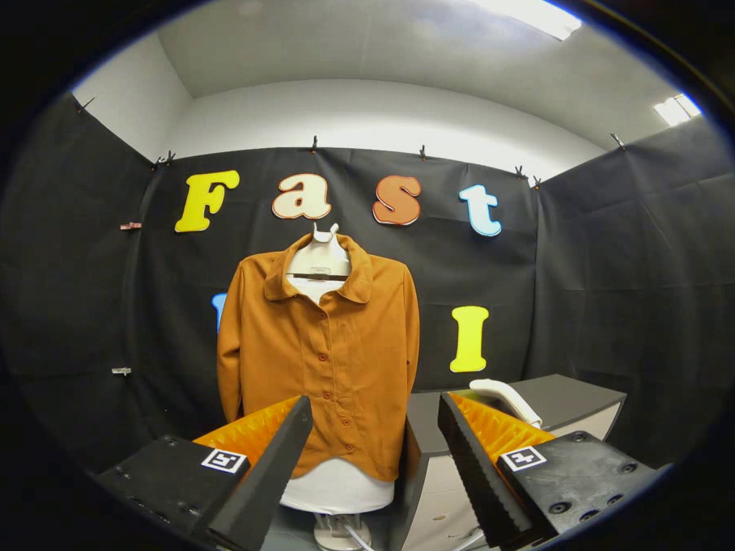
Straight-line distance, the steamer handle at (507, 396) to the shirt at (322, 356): 412 millimeters.
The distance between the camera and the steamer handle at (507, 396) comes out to 462 millimeters.
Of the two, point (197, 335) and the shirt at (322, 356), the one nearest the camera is the shirt at (322, 356).
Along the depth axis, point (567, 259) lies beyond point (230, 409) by 529 millimeters.
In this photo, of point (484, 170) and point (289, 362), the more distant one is point (484, 170).
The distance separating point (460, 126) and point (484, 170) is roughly 418 millimeters.
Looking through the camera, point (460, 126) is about 1283 millimeters away.
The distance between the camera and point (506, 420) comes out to 97 millimeters.
